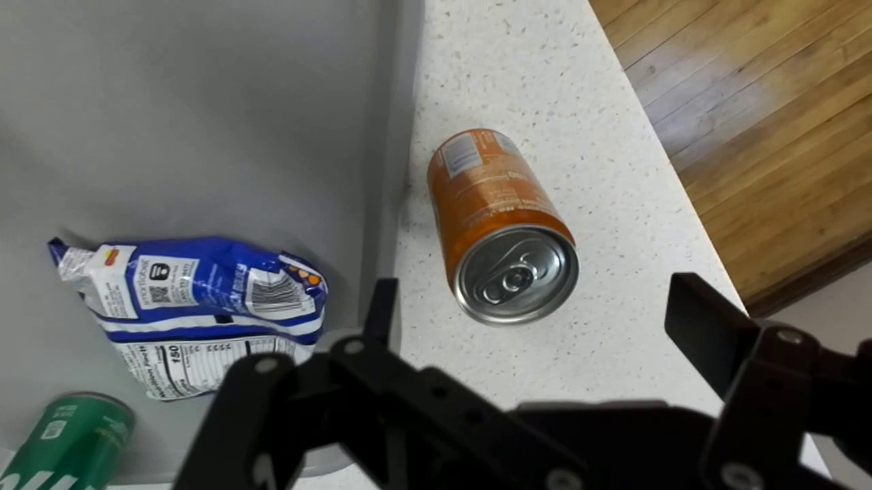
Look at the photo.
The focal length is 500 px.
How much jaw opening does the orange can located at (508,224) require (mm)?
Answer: 51 millimetres
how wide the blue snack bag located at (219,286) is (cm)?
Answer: 12 centimetres
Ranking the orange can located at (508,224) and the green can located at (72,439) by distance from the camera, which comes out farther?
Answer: the green can
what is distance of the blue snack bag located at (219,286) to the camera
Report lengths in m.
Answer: 0.26 metres
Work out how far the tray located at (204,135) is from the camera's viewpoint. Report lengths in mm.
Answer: 256 millimetres
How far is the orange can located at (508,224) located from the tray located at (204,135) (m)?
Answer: 0.17 metres
